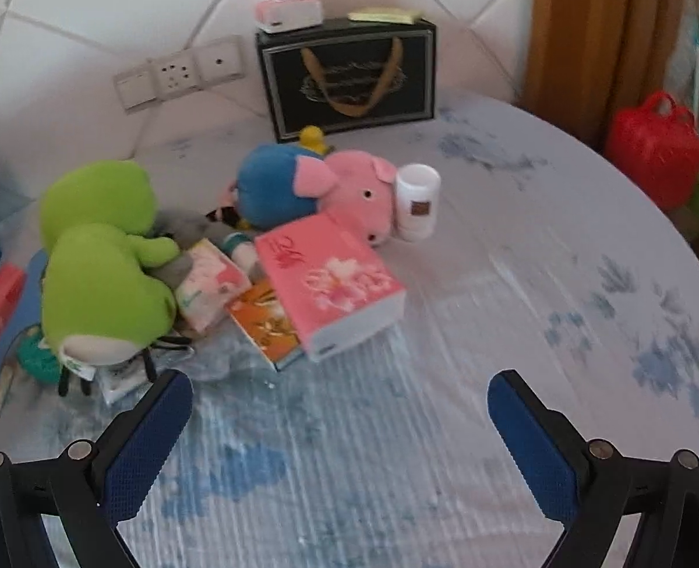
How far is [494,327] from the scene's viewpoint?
0.32 metres

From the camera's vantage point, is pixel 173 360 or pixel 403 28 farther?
pixel 403 28

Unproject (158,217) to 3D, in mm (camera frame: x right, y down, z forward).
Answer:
(-209, -71, 350)

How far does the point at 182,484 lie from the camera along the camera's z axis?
0.821 ft

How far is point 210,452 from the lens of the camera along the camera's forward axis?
0.27 metres

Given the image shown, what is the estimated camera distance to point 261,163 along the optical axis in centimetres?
36.5

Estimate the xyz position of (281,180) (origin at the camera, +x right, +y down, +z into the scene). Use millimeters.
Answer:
(-71, -108, 361)

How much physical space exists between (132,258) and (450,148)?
465 mm

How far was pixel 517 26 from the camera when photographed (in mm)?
591

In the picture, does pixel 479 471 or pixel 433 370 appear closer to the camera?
pixel 479 471

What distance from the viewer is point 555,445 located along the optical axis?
0.228 feet

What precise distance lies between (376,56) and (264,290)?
39.2cm

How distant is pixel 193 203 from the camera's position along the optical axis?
1.591ft

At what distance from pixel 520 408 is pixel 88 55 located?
78.0cm

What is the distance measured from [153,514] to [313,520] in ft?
0.47

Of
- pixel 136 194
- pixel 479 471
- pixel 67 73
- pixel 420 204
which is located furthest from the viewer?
pixel 67 73

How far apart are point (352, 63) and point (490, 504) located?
1.868ft

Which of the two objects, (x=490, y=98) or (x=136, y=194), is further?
(x=490, y=98)

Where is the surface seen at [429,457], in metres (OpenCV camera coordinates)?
(0.064, 0.139, 0.258)

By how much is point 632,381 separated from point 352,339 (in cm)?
28.7

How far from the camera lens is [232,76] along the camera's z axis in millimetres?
566

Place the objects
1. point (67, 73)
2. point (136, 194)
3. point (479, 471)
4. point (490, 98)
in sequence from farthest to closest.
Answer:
point (490, 98) → point (67, 73) → point (136, 194) → point (479, 471)

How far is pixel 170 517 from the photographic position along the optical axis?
0.23 metres
